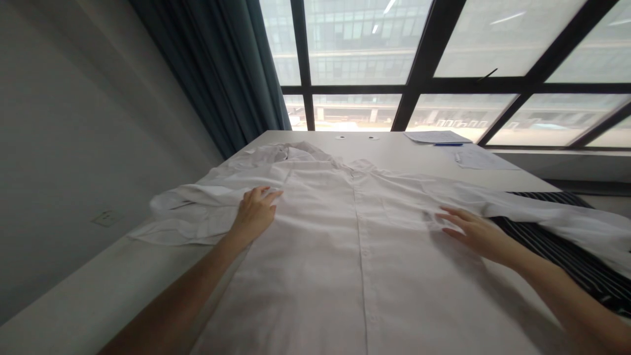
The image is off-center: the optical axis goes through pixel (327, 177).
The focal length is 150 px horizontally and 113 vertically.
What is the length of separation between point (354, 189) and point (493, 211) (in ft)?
1.15

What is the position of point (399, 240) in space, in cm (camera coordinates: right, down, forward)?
(16.0, 18.7, 34.4)

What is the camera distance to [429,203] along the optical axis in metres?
0.44

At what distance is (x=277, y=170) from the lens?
1.621 feet

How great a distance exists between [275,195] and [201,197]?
206 millimetres

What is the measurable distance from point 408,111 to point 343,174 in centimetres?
116.6

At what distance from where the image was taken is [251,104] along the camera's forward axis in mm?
1146

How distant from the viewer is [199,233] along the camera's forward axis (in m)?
0.34

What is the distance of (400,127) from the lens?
1357 mm

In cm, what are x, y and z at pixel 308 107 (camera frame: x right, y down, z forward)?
(-16.1, -77.2, 127.5)

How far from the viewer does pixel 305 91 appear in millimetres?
1186

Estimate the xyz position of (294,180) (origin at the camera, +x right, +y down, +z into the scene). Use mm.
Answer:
(-101, 13, 466)

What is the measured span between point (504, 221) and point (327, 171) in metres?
0.48

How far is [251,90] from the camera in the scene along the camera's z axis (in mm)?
1076

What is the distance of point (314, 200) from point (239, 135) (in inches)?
48.37

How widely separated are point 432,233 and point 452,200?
0.578 ft

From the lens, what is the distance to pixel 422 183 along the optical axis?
20.19 inches

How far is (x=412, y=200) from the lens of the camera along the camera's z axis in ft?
1.49
